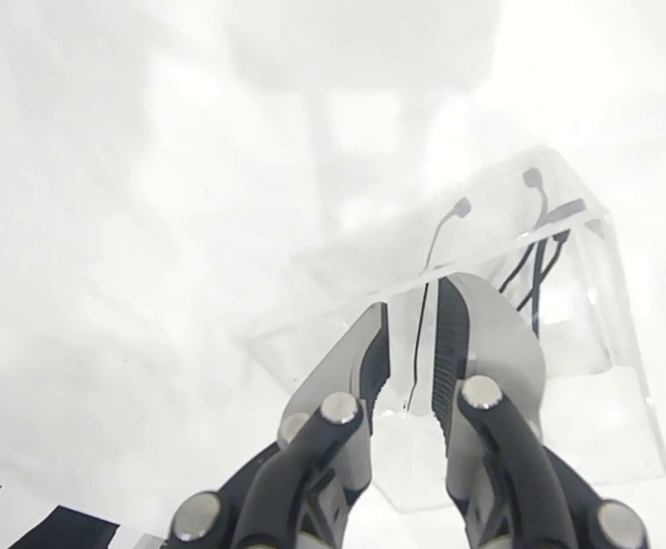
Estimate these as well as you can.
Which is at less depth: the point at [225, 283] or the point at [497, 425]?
Between the point at [225, 283] and the point at [497, 425], the one closer to the camera is the point at [497, 425].
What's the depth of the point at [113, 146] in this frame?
In this image, the depth of the point at [113, 146] is roughly 14 centimetres.
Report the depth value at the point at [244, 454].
By my estimate, the point at [244, 454] is 22 centimetres from the camera.
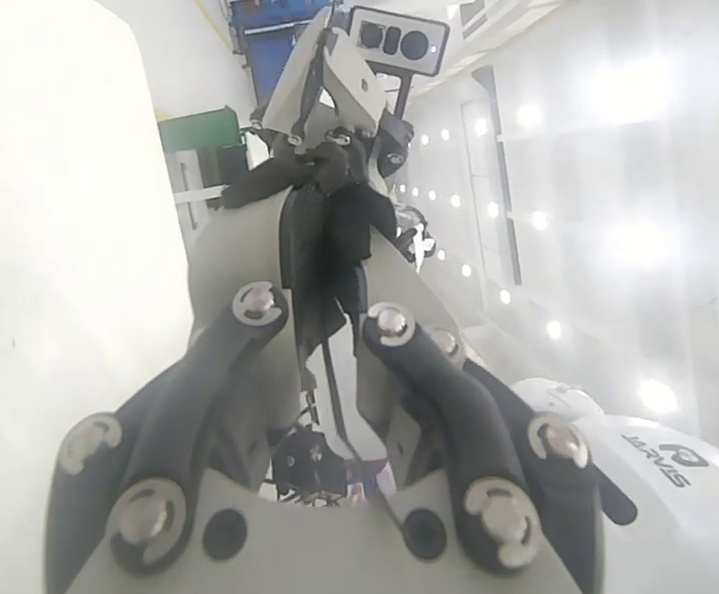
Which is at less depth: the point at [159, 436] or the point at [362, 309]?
Between the point at [159, 436] and the point at [362, 309], the one closer to the camera is the point at [159, 436].
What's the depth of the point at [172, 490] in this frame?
In this image, the depth of the point at [172, 490] is roughly 7 centimetres.
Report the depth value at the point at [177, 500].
By my estimate, the point at [177, 500] is 7 centimetres from the camera.
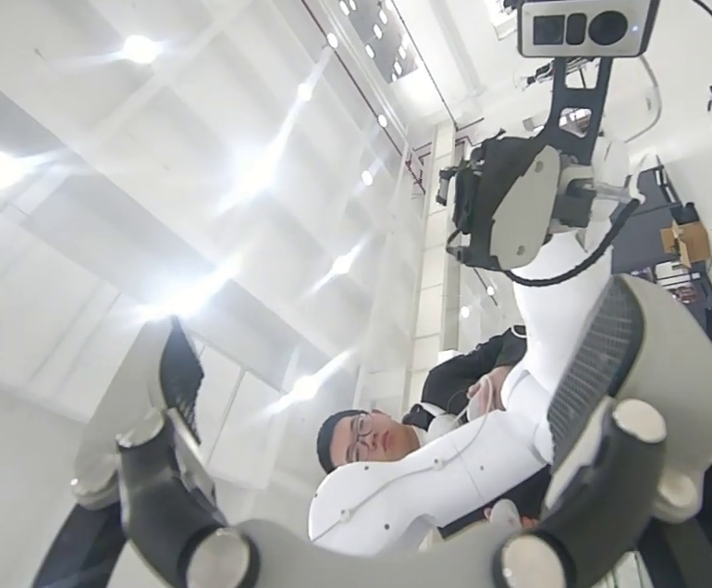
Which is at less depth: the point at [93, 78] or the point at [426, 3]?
Between the point at [93, 78] and the point at [426, 3], the one closer to the camera is the point at [93, 78].
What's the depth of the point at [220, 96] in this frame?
In this image, the depth of the point at [220, 96] is roughly 519 centimetres.
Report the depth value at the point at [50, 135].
By my estimate, the point at [50, 135] is 393 centimetres from the camera.
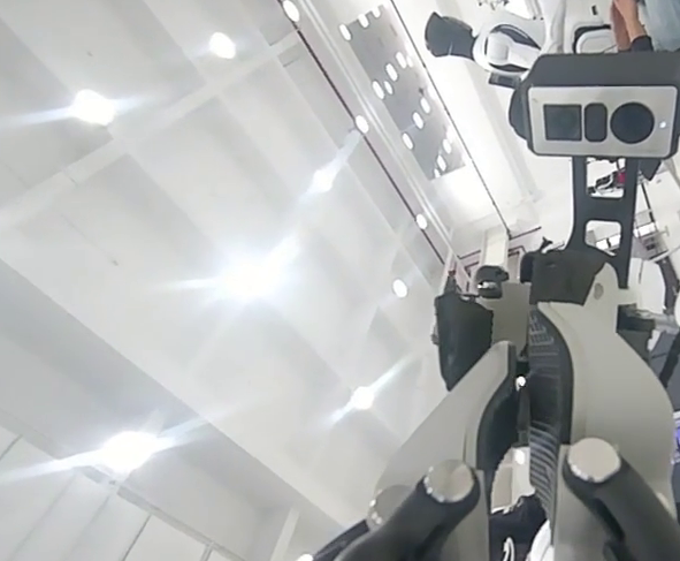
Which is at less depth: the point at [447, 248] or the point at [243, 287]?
Between the point at [447, 248] and the point at [243, 287], the one closer to the camera is the point at [243, 287].
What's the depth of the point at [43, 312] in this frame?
In this image, the depth of the point at [43, 312] is roughly 363 centimetres.
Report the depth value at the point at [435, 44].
By my estimate, the point at [435, 44] is 261 centimetres from the camera.
